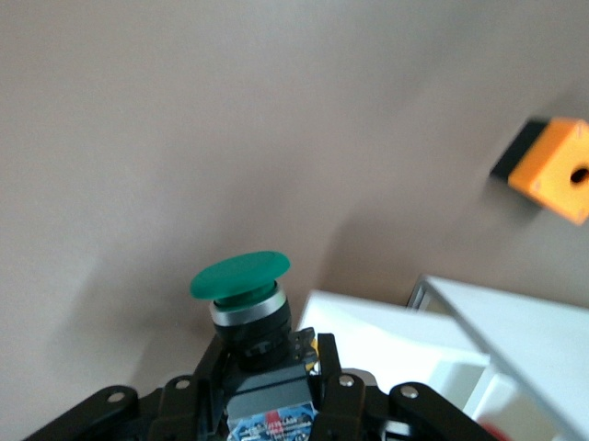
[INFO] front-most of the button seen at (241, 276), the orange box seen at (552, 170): button
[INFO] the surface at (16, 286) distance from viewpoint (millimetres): 379
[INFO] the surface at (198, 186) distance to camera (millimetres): 362
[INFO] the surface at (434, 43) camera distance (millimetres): 331
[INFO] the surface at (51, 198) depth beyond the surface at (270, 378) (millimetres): 221
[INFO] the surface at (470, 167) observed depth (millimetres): 383
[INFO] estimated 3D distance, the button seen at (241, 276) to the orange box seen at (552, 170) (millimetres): 343
